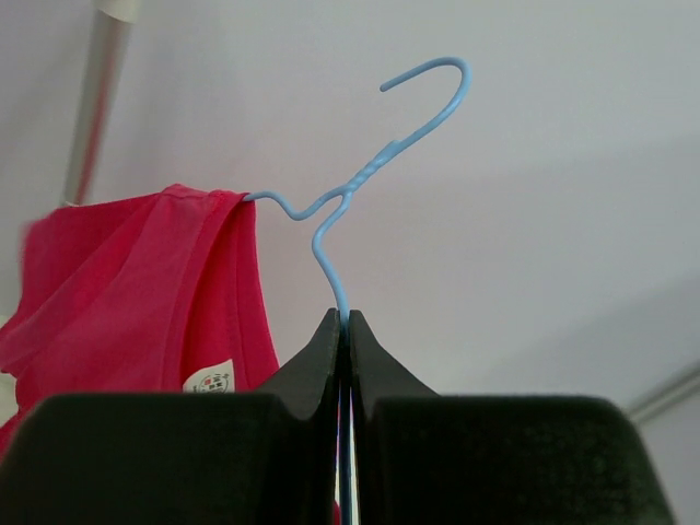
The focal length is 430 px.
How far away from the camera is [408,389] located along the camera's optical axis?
3.19 inches

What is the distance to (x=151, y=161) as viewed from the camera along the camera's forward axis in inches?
17.48

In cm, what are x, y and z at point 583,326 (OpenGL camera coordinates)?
(36.0, -9.3, -65.7)

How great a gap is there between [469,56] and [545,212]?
217 millimetres

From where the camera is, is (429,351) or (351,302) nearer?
(351,302)

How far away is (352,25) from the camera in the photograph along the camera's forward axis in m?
0.377

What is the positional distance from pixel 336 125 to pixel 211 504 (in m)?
0.434

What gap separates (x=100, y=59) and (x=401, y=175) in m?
0.296

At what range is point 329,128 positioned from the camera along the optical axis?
435 mm

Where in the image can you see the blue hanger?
[366,175]

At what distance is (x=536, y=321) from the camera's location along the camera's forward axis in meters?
0.642

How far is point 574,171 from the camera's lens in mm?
484

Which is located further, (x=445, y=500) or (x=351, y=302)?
(x=351, y=302)

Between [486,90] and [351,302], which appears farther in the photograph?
[351,302]

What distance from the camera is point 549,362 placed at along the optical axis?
2.333 feet

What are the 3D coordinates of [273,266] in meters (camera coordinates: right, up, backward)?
(-0.099, 0.000, -0.543)

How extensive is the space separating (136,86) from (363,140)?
0.733 feet

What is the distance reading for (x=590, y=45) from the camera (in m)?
0.402
